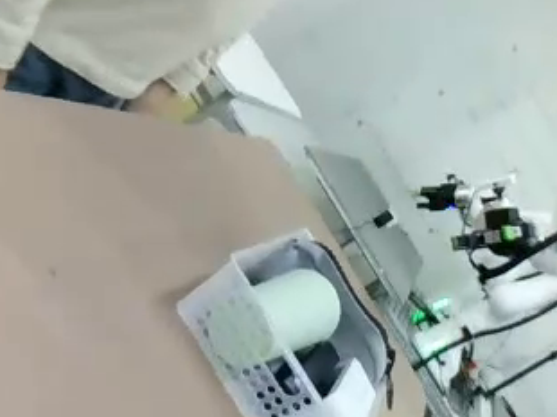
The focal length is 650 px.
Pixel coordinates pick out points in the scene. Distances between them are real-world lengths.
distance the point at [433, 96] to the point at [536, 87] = 0.6 m
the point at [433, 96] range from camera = 3.5 m
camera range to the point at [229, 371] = 0.6 m
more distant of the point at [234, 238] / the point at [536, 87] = The point at [536, 87]
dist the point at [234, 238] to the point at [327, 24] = 3.1 m
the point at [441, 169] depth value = 3.6 m
